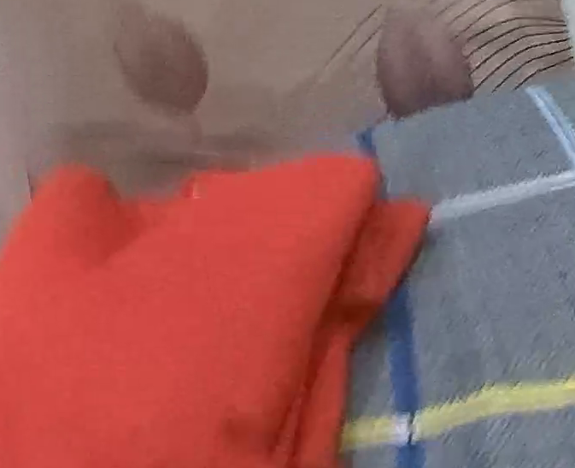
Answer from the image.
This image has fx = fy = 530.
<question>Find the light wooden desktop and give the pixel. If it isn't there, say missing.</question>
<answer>missing</answer>
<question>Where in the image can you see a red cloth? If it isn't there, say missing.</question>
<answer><154, 405></answer>
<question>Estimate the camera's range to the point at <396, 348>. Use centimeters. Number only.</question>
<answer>17.7</answer>
